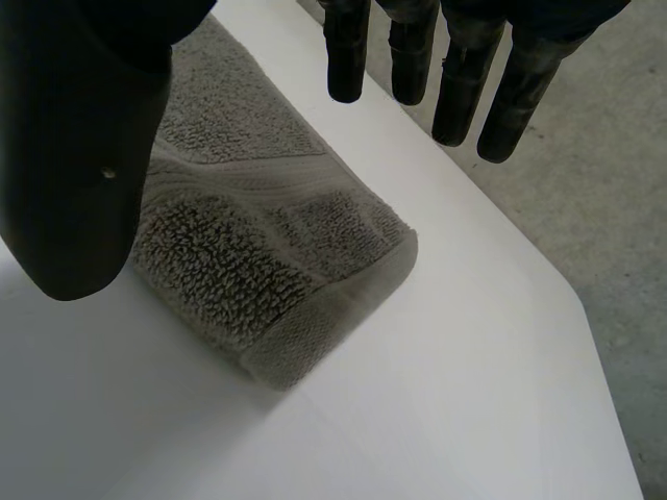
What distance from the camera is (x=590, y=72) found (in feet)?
1.733

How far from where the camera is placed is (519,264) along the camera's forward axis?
1.632 feet

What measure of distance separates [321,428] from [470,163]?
0.553 meters

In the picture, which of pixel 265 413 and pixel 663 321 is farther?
pixel 663 321

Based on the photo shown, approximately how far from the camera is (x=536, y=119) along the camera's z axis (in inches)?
22.45

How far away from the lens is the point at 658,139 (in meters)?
0.526

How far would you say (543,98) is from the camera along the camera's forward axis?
1.833ft

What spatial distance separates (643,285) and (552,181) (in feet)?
0.665

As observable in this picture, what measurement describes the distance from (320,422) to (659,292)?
2.118ft

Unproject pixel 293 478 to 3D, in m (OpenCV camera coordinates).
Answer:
(-0.012, 0.077, 0.135)

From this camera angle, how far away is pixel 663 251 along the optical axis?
568 millimetres

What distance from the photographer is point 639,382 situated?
0.643 m

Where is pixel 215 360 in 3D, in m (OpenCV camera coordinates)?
(-0.040, 0.040, 0.143)

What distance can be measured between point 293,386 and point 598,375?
415 mm

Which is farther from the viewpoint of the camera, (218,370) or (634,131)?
(634,131)

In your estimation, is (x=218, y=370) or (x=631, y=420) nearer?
(x=218, y=370)

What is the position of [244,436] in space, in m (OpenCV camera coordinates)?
(-0.028, 0.062, 0.134)

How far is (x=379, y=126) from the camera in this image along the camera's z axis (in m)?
0.508

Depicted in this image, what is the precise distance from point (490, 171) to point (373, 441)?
0.539 m

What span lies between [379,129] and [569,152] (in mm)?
283

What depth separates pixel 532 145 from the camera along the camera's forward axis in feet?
1.918
